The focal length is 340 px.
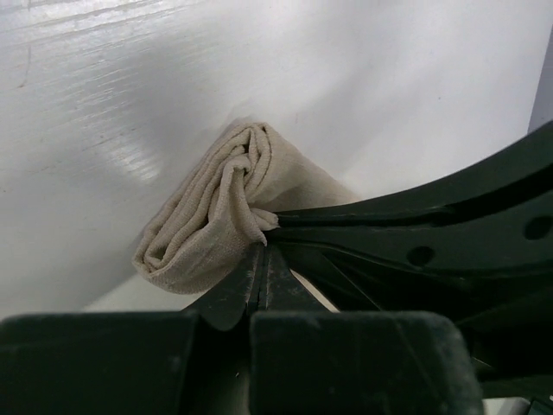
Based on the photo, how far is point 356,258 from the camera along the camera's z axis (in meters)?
0.13

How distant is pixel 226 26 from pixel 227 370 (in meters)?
0.13

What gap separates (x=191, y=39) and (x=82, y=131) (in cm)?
5.3

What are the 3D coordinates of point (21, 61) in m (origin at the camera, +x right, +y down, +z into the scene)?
(-0.075, -0.044, 0.098)

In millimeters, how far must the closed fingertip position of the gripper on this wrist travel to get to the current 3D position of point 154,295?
56

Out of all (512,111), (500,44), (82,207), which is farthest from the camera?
(512,111)

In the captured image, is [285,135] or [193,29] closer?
[193,29]

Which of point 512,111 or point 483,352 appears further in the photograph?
point 512,111

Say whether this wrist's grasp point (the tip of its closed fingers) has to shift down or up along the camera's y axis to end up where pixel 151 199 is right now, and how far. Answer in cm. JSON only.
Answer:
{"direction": "up", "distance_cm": 2.2}

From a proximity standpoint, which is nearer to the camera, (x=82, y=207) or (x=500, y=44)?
(x=82, y=207)

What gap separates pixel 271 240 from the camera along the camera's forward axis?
0.15 metres

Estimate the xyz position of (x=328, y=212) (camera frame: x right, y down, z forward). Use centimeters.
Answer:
(2.1, 0.0, 14.1)

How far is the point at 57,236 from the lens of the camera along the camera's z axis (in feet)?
0.39

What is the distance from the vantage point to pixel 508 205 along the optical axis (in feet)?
0.32

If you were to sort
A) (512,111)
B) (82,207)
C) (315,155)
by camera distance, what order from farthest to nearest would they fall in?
1. (512,111)
2. (315,155)
3. (82,207)

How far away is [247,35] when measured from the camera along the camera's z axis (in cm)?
14.3

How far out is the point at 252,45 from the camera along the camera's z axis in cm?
14.7

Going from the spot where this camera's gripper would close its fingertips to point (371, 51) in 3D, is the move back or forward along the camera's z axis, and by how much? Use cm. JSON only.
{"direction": "forward", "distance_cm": 5.2}

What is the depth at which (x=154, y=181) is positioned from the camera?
0.14m

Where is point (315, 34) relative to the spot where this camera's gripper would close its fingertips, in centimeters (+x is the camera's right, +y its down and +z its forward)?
(2.4, -10.5, 1.9)

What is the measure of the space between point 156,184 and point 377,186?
173mm

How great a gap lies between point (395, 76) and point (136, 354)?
240 mm

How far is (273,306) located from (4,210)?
0.305ft

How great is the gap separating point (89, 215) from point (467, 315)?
13.3 cm

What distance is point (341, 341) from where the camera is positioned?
3.2 cm

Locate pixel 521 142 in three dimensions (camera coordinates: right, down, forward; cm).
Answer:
(7.2, -2.1, 10.0)

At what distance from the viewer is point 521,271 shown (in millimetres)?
79
